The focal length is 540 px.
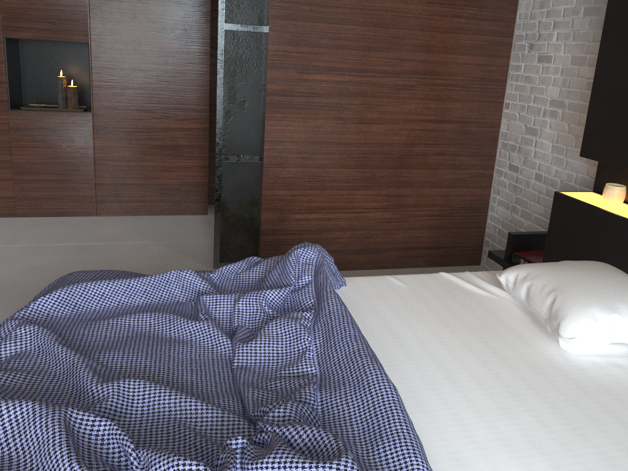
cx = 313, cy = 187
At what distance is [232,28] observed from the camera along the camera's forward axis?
3.00 metres

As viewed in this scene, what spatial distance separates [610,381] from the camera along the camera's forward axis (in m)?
1.61

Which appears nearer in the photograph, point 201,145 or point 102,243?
point 102,243

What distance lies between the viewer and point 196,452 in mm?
1091

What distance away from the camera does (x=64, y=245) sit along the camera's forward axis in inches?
140

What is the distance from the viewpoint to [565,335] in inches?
66.2

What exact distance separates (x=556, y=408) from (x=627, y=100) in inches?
55.7

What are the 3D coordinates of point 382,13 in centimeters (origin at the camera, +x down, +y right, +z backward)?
(-99, 39, -309)

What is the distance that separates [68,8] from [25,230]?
5.18 feet

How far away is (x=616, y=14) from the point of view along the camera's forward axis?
7.62 ft

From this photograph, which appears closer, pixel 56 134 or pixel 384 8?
pixel 384 8

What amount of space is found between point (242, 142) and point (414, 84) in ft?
3.55

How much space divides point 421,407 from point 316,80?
2.06 m

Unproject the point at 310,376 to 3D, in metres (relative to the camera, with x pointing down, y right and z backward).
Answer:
(0.47, -0.01, -1.35)

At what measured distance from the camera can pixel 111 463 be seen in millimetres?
1000

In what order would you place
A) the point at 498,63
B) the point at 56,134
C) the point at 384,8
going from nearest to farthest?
the point at 384,8 → the point at 498,63 → the point at 56,134

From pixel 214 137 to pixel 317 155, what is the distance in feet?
5.28

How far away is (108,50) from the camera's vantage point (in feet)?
12.8

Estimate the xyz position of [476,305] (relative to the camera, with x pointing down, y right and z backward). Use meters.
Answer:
(0.45, 0.61, -2.05)

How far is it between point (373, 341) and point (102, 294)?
0.87 metres

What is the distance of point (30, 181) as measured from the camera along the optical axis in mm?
4006

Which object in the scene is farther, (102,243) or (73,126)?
(73,126)

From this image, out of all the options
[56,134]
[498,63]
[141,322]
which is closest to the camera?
[141,322]
